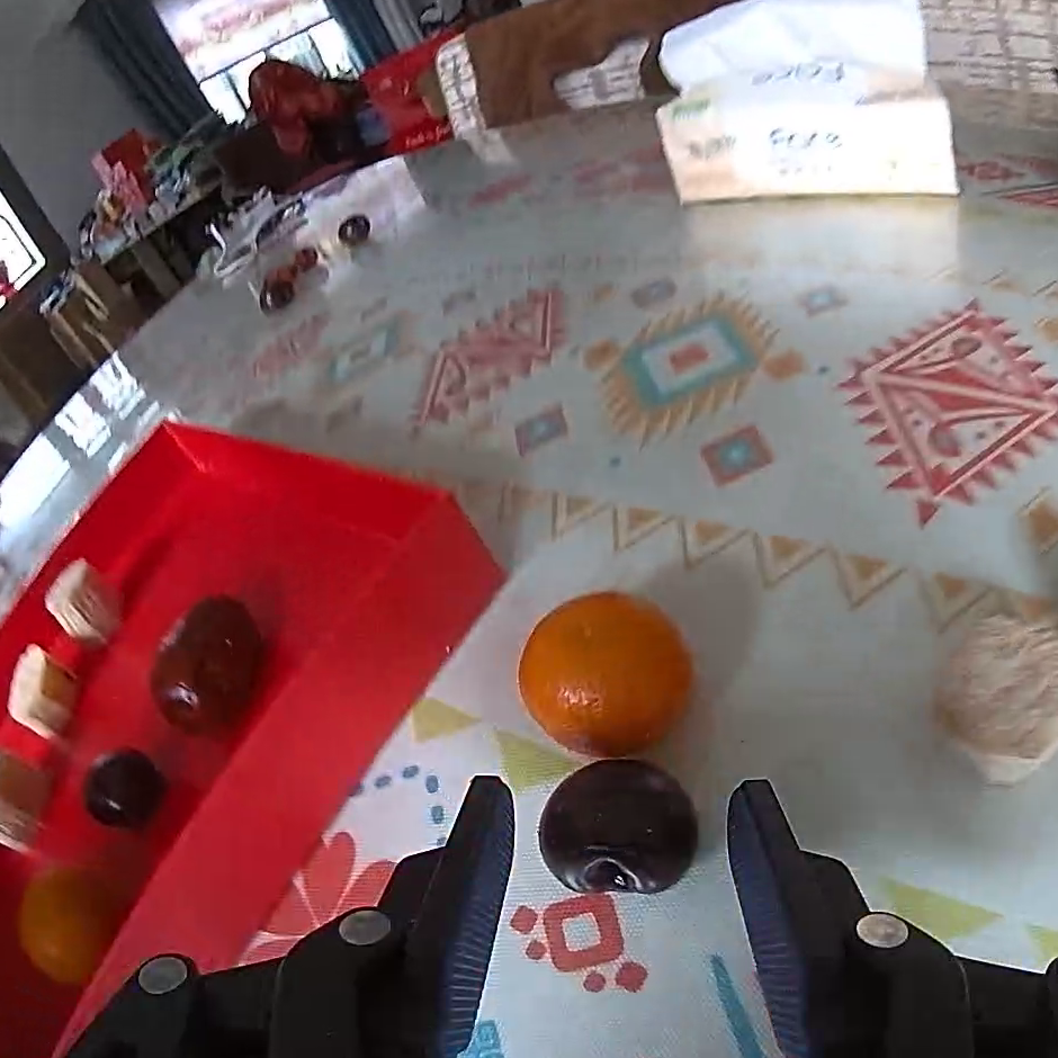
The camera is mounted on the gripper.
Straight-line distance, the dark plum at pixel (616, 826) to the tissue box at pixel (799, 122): 30.4 centimeters.
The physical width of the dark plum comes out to 2.9 centimeters.
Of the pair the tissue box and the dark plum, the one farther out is the tissue box.
